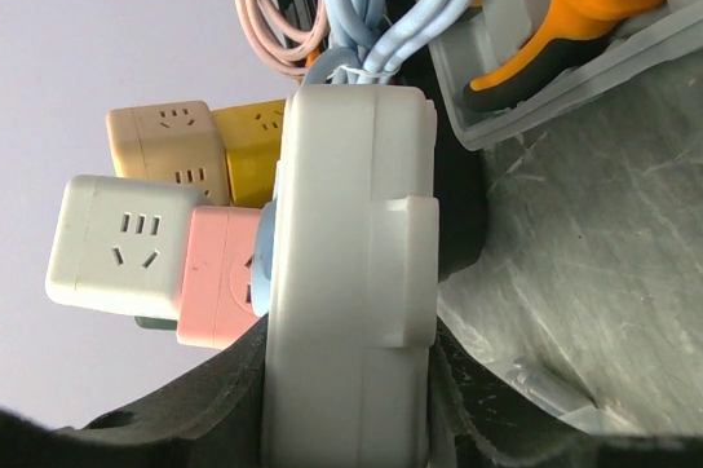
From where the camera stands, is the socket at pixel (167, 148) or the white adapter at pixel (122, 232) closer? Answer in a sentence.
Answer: Pretty sure it's the white adapter.
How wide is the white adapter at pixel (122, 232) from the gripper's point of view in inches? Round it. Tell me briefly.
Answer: 2 inches or so.
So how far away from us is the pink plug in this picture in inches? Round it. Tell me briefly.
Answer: 9 inches, roughly.
